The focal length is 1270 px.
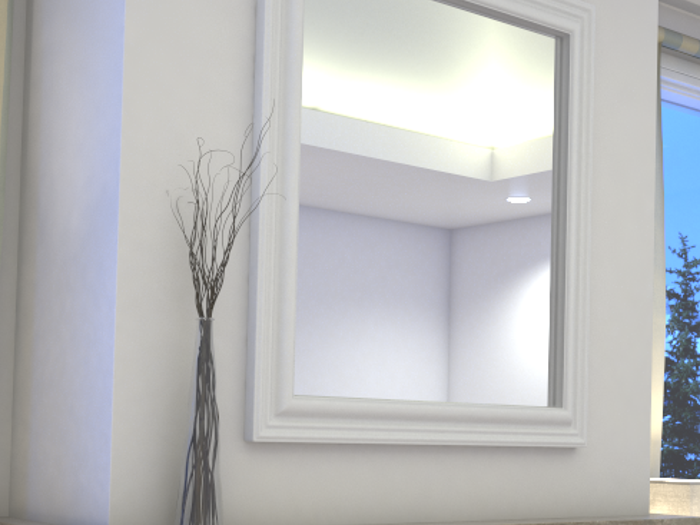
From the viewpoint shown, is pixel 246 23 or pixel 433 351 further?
pixel 433 351

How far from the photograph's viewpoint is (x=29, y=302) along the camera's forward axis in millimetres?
2278

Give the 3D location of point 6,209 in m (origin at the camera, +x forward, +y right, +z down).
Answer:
(2.33, -0.62, -0.09)

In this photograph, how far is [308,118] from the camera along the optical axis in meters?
2.28

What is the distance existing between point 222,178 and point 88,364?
0.38 metres

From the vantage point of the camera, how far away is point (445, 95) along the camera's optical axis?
2.49m

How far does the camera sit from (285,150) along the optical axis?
2.21 m

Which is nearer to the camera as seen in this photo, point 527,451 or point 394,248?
point 394,248

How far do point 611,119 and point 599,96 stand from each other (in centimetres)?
6

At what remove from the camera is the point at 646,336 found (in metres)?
2.82

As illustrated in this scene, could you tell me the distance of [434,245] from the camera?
95.9 inches

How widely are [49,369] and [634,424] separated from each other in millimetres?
1299

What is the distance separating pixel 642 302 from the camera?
2819mm

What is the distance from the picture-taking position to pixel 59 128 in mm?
2240

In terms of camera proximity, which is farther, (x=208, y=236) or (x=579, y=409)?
(x=579, y=409)

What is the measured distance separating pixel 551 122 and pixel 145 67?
0.94m

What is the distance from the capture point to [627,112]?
284 centimetres

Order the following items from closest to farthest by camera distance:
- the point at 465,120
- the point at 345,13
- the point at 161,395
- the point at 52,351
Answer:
the point at 161,395 < the point at 52,351 < the point at 345,13 < the point at 465,120

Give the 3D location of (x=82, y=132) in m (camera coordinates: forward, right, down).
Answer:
(2.17, -0.45, -0.22)

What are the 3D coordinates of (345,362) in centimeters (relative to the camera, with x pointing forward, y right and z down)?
(228, -1, 18)

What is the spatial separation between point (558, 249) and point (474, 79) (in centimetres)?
40

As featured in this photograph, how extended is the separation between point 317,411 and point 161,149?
1.70ft

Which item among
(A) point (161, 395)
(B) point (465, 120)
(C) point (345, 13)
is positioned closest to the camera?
(A) point (161, 395)
